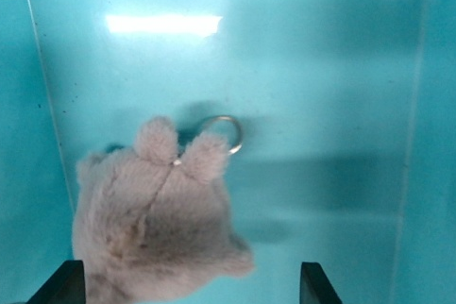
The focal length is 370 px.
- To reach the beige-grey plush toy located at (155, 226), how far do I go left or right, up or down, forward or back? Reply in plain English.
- Travel 0.018 meters left, 0.024 meters up and 0.008 meters forward.
